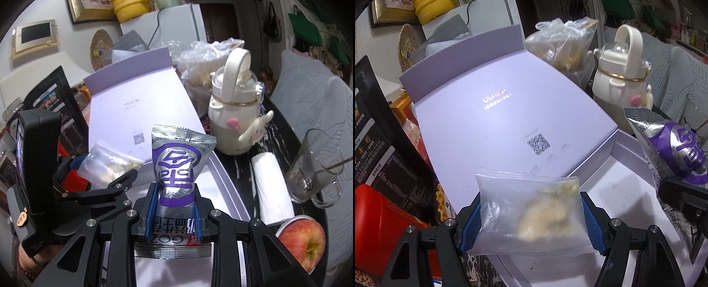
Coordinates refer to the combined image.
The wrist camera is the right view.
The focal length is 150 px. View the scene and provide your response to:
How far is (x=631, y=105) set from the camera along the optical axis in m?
0.172

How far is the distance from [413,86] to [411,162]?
116mm

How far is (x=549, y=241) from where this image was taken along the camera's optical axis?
8.2 cm

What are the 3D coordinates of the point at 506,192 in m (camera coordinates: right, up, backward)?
(-0.018, -0.034, -0.098)

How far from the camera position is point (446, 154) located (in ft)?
0.468

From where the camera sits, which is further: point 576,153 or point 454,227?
point 576,153

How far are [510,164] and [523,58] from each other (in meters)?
0.187

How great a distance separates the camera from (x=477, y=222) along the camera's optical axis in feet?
0.252

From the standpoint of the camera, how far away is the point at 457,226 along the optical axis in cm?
6.5

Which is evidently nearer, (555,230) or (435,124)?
(555,230)

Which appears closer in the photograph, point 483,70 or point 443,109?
point 443,109

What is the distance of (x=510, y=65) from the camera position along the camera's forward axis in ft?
0.701

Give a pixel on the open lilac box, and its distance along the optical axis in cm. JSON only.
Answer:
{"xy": [623, 207], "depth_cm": 15.3}

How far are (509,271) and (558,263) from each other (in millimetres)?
59

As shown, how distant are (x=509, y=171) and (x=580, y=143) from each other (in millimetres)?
85

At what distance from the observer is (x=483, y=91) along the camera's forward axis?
7.26 inches

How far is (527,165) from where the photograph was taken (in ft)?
0.477

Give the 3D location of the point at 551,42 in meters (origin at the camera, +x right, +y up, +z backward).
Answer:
(0.036, 0.184, -0.220)
